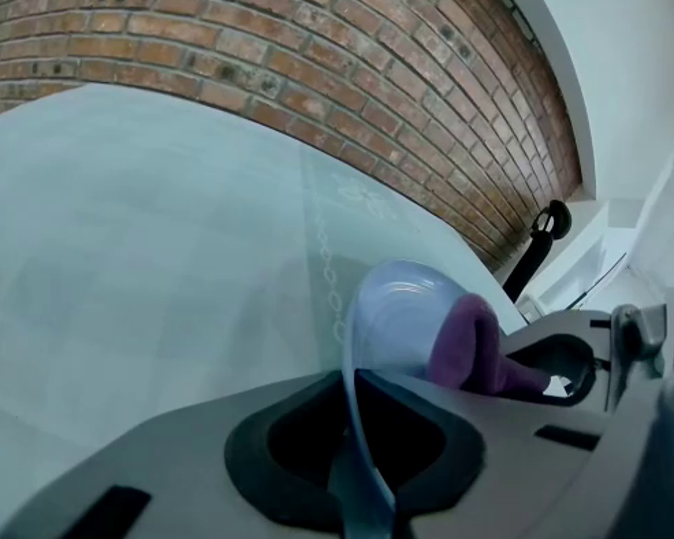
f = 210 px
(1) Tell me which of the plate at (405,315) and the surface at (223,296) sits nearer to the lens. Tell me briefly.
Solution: The surface at (223,296), it seems.
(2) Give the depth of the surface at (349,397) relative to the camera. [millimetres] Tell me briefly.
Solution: That's 95 millimetres.
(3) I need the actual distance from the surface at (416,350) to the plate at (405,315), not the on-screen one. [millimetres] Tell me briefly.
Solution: 31 millimetres
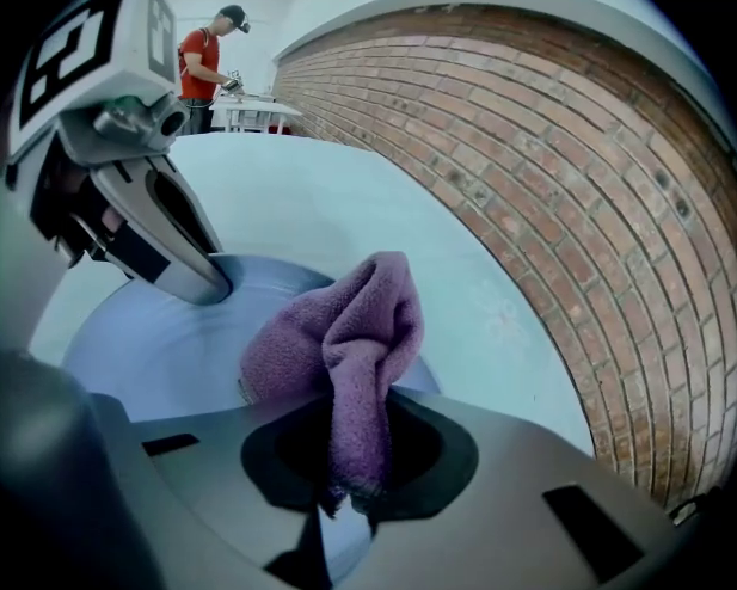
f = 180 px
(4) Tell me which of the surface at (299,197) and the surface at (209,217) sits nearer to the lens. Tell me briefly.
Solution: The surface at (209,217), it seems.
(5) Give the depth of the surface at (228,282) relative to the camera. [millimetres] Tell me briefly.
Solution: That's 104 millimetres.
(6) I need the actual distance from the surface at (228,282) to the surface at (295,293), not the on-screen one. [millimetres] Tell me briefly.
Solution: 49 millimetres
